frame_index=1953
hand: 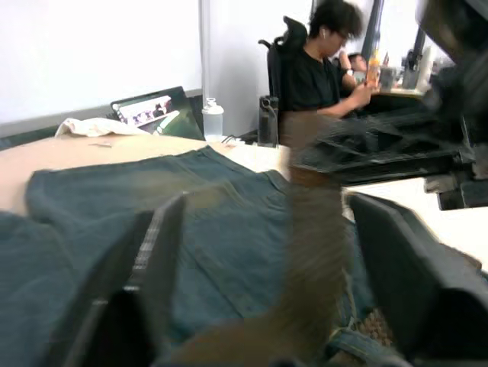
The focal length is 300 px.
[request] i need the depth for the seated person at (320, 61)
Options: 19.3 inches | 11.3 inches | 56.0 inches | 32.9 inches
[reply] 56.0 inches
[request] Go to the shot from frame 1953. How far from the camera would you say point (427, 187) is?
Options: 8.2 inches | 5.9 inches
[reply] 5.9 inches
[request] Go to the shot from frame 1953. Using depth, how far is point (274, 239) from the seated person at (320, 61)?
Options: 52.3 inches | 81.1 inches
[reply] 52.3 inches
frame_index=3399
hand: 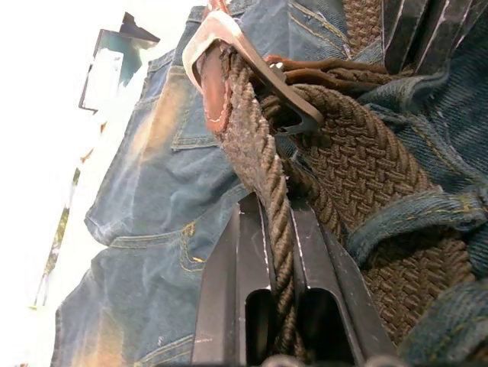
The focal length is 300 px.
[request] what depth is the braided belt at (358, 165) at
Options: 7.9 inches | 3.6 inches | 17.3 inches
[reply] 3.6 inches
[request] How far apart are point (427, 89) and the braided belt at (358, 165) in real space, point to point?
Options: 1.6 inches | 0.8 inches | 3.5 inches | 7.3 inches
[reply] 1.6 inches
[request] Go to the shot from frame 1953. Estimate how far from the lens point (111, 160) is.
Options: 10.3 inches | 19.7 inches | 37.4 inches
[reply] 19.7 inches
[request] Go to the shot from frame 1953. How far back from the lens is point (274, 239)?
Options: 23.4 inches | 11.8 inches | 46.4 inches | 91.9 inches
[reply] 11.8 inches
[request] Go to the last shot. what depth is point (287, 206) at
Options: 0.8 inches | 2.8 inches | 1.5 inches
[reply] 2.8 inches
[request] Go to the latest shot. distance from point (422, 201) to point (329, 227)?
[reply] 1.0 inches
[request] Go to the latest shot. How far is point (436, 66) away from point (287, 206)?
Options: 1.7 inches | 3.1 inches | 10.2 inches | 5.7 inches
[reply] 3.1 inches
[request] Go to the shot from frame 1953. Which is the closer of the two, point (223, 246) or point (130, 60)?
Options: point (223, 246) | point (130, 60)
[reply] point (223, 246)
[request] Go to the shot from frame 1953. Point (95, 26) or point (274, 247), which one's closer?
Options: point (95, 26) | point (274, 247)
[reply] point (274, 247)
